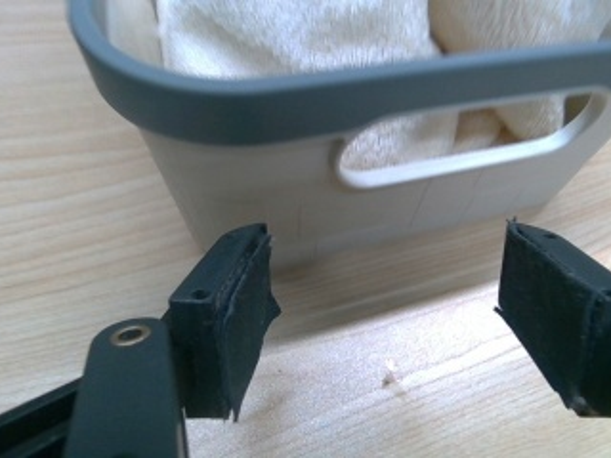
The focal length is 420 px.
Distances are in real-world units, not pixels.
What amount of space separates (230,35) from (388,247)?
0.101m

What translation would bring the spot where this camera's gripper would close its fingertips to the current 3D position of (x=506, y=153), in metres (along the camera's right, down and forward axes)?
(0.050, -0.034, 0.026)

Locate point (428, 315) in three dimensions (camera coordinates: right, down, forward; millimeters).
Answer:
(49, 34, 160)

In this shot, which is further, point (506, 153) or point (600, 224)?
point (600, 224)

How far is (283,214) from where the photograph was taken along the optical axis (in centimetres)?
13.6

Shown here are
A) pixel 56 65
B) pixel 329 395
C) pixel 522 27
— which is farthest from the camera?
pixel 56 65

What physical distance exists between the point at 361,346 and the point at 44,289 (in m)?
0.121

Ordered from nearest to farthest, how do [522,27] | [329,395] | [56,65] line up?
[522,27] → [329,395] → [56,65]

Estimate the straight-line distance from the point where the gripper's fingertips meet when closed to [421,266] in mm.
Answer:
67

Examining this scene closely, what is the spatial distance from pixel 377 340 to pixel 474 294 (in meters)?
0.046

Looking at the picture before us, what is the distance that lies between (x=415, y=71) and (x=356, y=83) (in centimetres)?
1.4

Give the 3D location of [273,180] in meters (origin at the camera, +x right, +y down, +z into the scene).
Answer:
(-0.009, -0.014, 0.119)

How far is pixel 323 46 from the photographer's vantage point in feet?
0.398

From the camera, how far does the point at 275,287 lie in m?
0.167

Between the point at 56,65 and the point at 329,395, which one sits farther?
the point at 56,65

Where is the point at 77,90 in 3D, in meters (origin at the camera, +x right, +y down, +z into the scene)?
(-0.117, -0.072, 0.225)

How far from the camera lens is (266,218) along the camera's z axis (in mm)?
137

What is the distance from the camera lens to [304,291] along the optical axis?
0.166 metres

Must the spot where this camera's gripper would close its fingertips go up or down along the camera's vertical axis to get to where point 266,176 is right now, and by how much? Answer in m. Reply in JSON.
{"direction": "up", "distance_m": 0.022}

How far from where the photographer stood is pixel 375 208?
5.80 inches

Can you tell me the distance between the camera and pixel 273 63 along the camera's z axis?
0.422 feet

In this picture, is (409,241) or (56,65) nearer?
(409,241)

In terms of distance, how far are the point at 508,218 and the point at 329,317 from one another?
0.325 ft

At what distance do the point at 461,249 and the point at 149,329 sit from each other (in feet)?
0.468

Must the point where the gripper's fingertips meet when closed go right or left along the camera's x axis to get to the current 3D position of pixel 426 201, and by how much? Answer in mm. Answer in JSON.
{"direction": "right", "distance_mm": 25}

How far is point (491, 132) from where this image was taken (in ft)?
0.512

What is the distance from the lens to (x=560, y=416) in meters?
0.138
